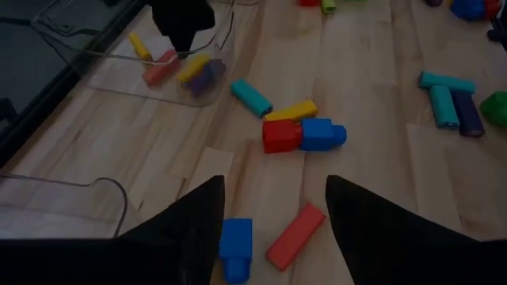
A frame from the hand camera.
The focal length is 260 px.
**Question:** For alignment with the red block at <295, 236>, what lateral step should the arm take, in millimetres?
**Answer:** For the red block at <295, 236>: 32 mm to the right.

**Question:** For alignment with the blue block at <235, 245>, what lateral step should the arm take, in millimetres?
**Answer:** For the blue block at <235, 245>: 30 mm to the left.

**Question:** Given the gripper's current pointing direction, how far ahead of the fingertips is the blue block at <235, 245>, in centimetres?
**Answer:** 11 cm.

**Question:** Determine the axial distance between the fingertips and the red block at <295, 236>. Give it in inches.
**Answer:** Something like 5 in.

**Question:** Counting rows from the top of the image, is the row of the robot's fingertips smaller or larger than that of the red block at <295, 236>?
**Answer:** The row number is smaller for the robot's fingertips.

